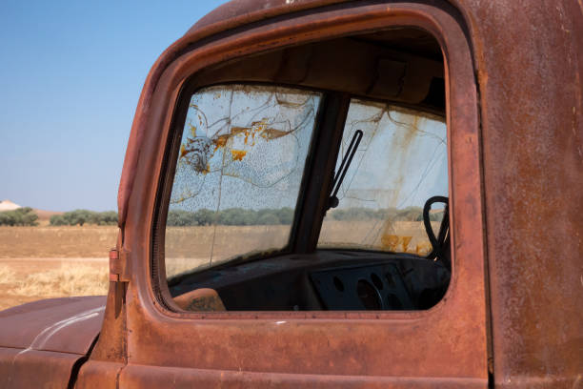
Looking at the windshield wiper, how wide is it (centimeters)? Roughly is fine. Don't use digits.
two centimetres
